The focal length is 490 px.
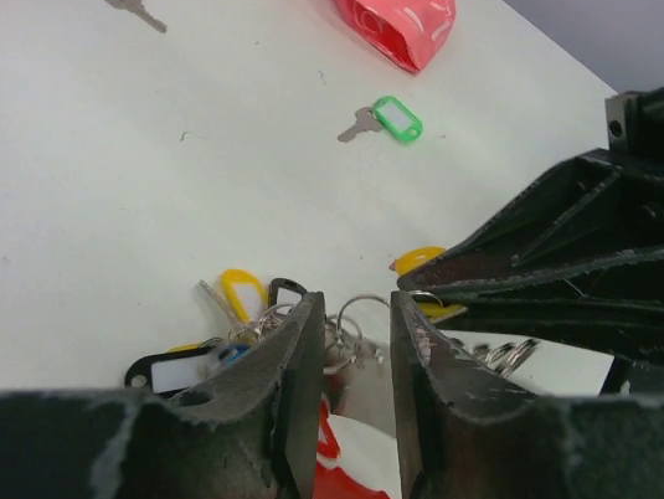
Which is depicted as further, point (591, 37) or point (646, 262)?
point (591, 37)

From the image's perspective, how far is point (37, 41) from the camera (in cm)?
31.4

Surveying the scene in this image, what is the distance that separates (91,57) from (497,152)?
0.319 metres

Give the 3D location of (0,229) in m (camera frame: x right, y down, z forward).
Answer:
(-0.160, -0.010, 0.242)

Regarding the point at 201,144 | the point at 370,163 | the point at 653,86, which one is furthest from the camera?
the point at 653,86

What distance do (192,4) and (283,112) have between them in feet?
0.417

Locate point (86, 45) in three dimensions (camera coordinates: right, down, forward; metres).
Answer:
(-0.162, -0.135, 0.325)

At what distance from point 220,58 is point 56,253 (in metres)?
0.193

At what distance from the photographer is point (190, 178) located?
29.5cm

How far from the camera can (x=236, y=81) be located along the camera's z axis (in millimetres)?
355

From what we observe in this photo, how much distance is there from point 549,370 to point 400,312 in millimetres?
227

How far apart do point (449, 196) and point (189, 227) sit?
0.629ft

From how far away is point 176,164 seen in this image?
0.297m

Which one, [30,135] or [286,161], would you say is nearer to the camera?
[30,135]

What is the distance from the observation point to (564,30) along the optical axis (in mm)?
623

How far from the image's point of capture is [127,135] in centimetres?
29.7

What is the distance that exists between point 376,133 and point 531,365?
20.2 centimetres

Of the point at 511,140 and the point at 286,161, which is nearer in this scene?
the point at 286,161

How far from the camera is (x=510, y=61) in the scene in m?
0.519

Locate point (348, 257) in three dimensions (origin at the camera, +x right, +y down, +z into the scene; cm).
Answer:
(1.0, 0.5, 30.1)

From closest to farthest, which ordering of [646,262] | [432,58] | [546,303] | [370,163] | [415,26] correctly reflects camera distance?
[646,262]
[546,303]
[370,163]
[415,26]
[432,58]

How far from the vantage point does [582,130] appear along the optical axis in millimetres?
490

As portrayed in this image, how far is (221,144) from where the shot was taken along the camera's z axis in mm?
317
